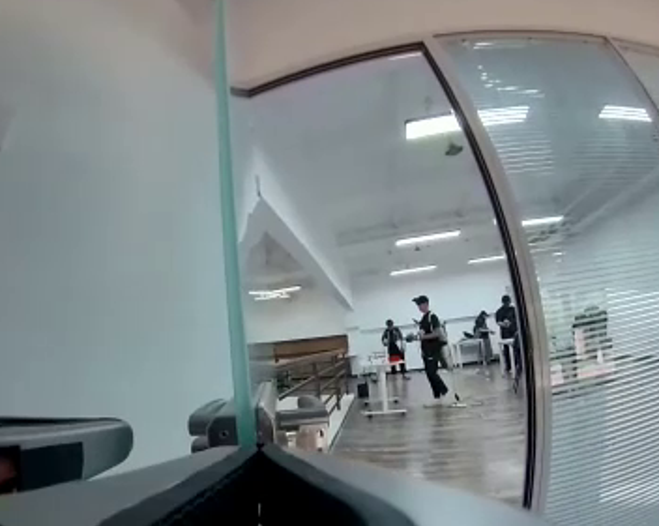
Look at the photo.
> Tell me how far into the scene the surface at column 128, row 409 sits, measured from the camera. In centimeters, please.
39.9 centimeters
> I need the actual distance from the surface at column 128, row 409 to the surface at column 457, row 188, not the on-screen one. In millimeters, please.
4938 millimeters
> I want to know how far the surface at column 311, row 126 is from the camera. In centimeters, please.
308.9 centimeters
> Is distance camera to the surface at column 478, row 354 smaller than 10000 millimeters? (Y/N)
Y
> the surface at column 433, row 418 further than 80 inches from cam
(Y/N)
Y
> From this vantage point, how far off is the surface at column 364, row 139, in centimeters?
344.6 centimeters
